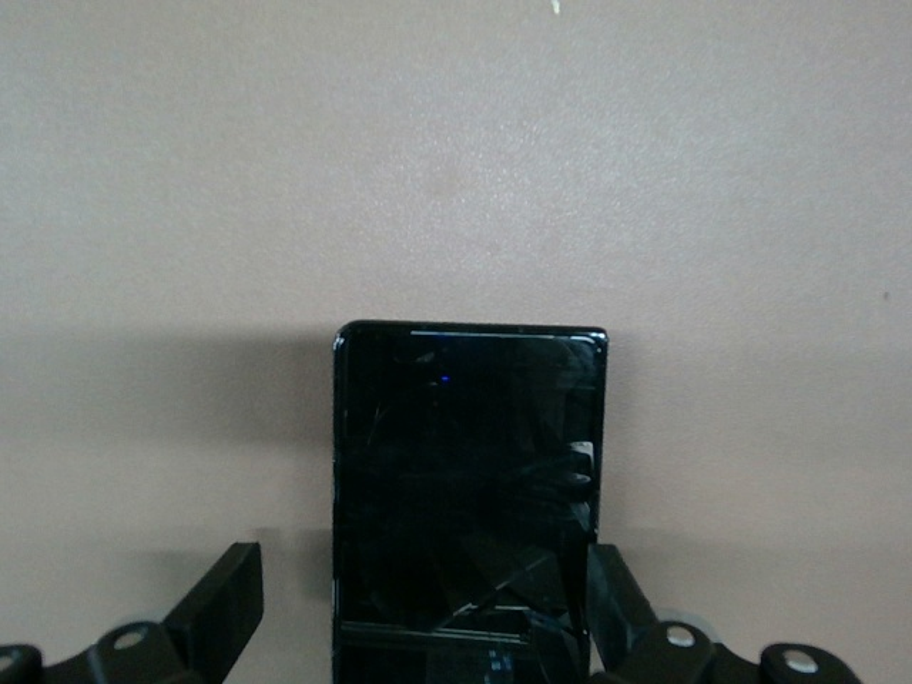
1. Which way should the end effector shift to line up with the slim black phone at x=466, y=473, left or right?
Right
